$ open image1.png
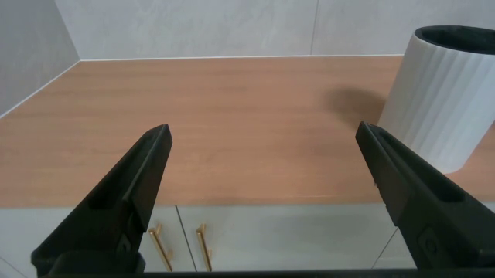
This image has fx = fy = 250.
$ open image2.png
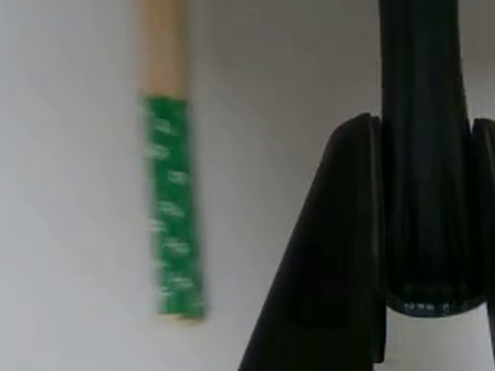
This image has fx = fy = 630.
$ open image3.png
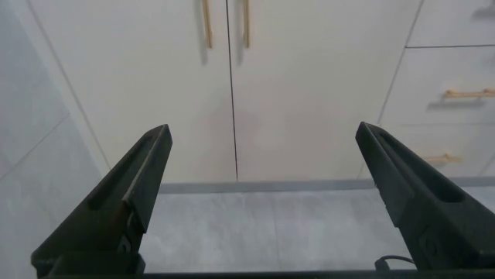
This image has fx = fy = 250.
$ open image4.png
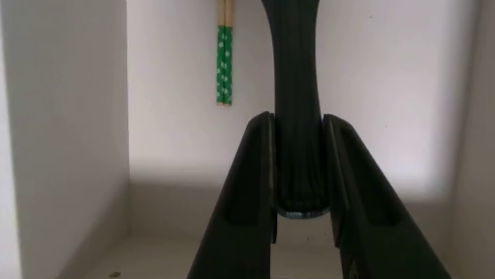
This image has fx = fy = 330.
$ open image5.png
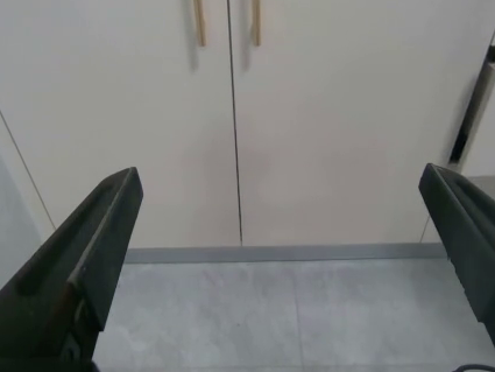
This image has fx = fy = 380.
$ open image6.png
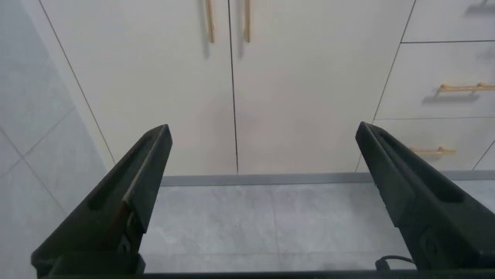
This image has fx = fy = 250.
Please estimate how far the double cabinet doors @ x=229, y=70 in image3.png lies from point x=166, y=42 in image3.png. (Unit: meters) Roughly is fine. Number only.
0.15

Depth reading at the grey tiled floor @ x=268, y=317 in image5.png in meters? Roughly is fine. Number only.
0.84

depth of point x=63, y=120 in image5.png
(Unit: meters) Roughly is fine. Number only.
0.66

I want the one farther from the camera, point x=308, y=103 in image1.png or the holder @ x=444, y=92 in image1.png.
point x=308, y=103 in image1.png

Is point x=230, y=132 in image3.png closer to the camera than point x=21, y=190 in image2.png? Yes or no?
no

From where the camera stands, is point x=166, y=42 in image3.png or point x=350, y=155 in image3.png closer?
point x=166, y=42 in image3.png

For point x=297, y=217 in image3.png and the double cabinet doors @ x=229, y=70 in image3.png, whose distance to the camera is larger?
point x=297, y=217 in image3.png

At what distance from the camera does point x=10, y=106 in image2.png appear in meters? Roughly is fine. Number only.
0.23

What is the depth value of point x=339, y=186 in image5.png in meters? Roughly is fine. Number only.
0.76

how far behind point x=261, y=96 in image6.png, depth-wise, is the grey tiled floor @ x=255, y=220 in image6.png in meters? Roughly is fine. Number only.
0.18

